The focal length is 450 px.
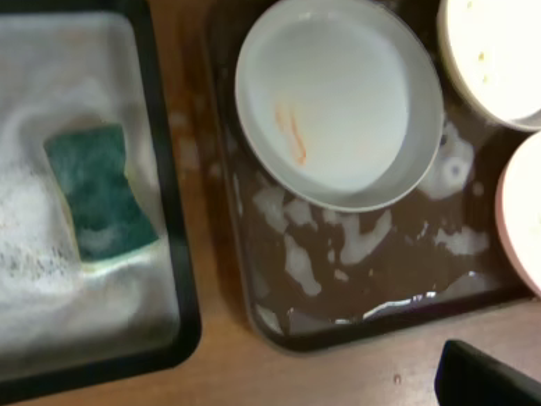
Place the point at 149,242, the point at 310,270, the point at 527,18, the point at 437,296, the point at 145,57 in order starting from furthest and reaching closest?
the point at 527,18 > the point at 437,296 > the point at 310,270 > the point at 145,57 > the point at 149,242

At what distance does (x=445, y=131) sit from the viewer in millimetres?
434

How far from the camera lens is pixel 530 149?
0.444 meters

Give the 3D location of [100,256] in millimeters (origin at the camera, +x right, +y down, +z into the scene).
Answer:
(-110, 35, 282)

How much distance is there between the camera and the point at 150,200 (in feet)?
1.064

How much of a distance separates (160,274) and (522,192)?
1.117ft

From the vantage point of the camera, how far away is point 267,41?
14.96 inches

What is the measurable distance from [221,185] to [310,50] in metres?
0.144

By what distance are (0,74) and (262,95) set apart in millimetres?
197

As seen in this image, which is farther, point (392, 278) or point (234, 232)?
point (392, 278)

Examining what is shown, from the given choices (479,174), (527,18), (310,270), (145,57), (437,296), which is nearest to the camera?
(145,57)

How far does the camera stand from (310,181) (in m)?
0.376

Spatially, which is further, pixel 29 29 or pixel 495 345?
pixel 495 345

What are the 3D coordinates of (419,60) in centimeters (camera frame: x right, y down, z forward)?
(13.0, -12.6, 41.7)

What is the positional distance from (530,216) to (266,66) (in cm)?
28.4

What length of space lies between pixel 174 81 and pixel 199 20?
5.9 cm

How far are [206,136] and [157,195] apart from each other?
6.3 cm

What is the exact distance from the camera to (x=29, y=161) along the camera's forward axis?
30.1cm

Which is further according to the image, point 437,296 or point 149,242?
point 437,296

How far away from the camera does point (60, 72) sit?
0.318 meters

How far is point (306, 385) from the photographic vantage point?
35.2cm

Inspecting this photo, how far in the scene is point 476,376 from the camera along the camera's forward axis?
87 mm

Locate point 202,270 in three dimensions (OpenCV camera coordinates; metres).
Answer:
(-0.052, 0.051, 0.336)
